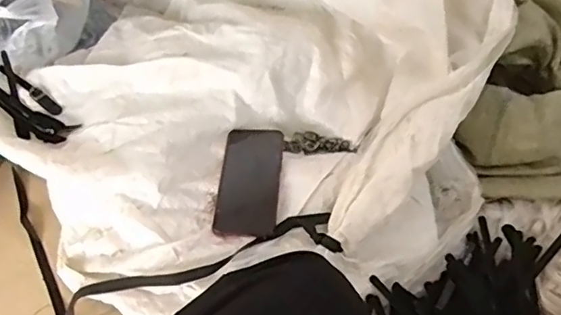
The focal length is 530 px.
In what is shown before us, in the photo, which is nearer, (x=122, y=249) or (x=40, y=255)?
(x=122, y=249)

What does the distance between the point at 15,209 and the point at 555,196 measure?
2.698 ft

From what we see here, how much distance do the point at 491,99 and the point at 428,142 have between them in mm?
133

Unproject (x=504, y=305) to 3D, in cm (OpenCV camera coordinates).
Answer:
(26.1, 17.3, 62.0)

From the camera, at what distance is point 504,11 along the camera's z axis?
67.5 centimetres

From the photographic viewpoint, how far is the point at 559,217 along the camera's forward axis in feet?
2.18

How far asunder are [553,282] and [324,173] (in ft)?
0.98

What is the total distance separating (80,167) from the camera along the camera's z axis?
688 mm

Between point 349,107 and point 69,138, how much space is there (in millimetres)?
398

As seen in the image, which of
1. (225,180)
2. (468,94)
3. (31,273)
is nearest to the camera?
(468,94)

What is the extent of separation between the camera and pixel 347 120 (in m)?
0.76

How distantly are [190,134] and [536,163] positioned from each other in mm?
446

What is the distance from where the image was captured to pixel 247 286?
1.316 ft

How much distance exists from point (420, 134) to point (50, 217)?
0.59m

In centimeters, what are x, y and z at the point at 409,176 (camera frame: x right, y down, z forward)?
(15.2, 2.2, 62.6)

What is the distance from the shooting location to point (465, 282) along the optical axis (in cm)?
65.5

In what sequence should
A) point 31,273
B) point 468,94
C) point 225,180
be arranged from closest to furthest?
point 468,94 → point 225,180 → point 31,273

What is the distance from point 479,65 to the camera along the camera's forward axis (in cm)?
64.1

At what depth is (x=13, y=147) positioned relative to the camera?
0.71 metres

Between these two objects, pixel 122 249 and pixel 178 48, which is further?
pixel 178 48

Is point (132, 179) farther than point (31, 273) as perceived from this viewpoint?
No

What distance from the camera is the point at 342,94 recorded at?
75.6 centimetres

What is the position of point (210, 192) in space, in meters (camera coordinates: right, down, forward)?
(-0.091, 0.046, 0.690)
